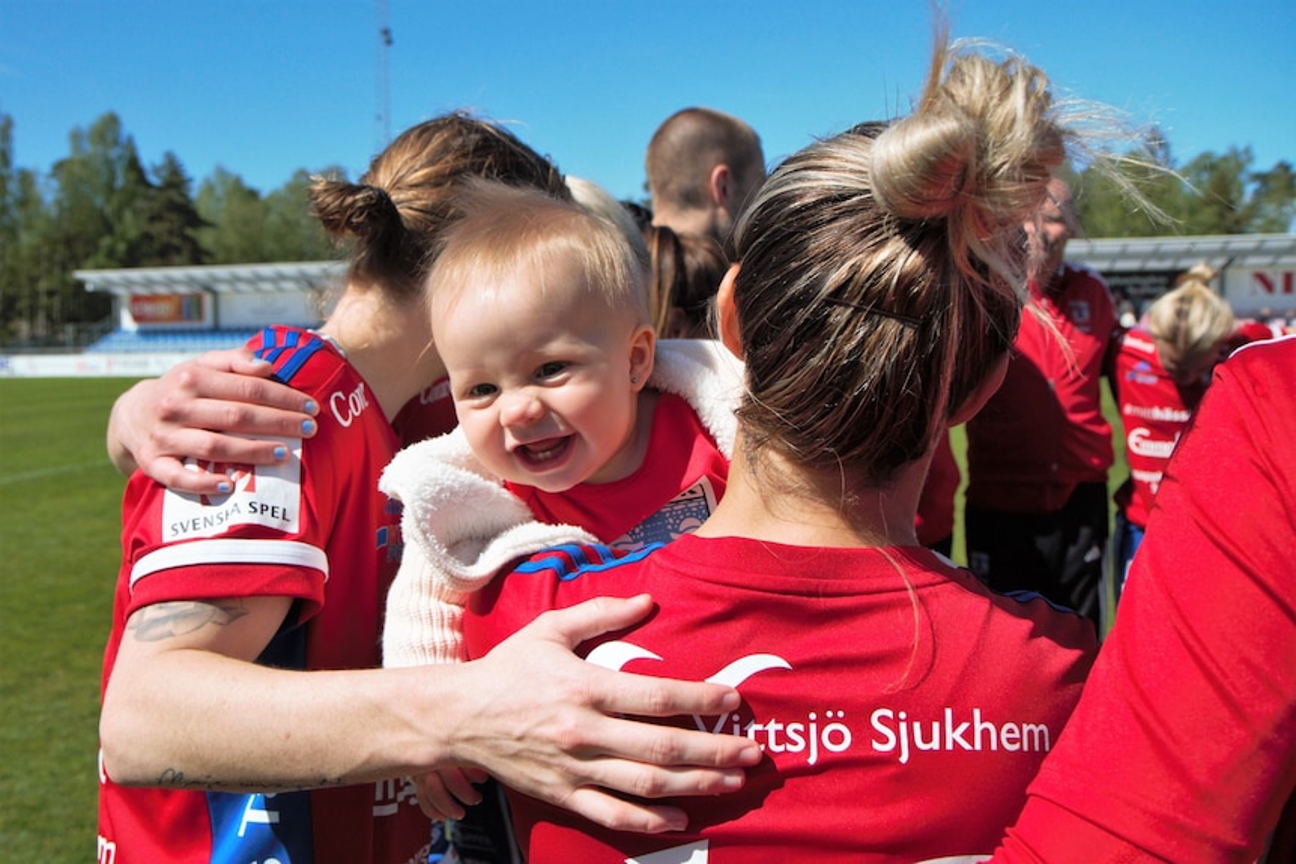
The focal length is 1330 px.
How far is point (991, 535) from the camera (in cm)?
277.9
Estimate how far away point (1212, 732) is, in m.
0.763
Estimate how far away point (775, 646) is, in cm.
88.3
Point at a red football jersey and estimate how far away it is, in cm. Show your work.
Location: (1048, 403)
Edges: (1012, 511), (1090, 271)
Span in the image = √((1090 − 1012)² + (511 − 271)²) = 252 px
Real span ≈ 50.9 cm
Depth = focal length × real span ÷ span in the image = 1330 × 50.9 ÷ 252 = 268.6 cm
